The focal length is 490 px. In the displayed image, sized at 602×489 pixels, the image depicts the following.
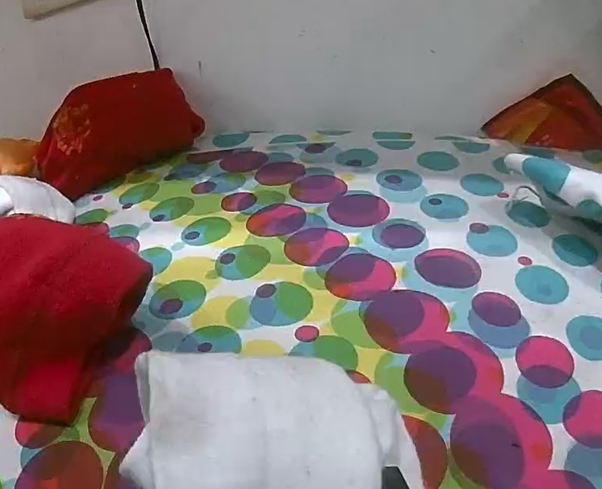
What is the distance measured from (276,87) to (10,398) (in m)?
0.240

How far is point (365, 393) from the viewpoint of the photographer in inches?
4.74

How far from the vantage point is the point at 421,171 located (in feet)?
0.875

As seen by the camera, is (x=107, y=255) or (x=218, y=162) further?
(x=218, y=162)

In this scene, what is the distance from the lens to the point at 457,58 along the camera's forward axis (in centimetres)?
27.9

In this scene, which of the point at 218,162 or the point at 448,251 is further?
the point at 218,162

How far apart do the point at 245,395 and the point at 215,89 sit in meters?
0.257

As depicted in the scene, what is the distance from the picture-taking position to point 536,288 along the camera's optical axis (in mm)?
185

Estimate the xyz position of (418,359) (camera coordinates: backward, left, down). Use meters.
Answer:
(-0.161, -0.040, 0.038)

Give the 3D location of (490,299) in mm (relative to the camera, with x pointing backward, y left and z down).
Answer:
(-182, -74, 19)

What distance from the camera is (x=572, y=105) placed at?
0.263 m

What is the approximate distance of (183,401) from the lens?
0.096 m

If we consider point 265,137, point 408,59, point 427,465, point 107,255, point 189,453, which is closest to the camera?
point 189,453

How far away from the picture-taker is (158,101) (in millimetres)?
286

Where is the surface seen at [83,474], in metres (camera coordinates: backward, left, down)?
(-0.133, 0.070, 0.071)

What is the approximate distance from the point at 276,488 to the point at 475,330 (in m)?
0.107

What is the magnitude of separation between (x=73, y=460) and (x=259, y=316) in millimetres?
86

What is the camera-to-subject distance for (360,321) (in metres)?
0.178

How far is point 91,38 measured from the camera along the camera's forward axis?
0.978 ft

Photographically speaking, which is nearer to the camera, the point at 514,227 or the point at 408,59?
the point at 514,227

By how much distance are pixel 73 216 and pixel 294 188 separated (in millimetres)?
120

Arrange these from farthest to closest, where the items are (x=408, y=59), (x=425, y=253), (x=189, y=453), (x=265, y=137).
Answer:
(x=265, y=137)
(x=408, y=59)
(x=425, y=253)
(x=189, y=453)
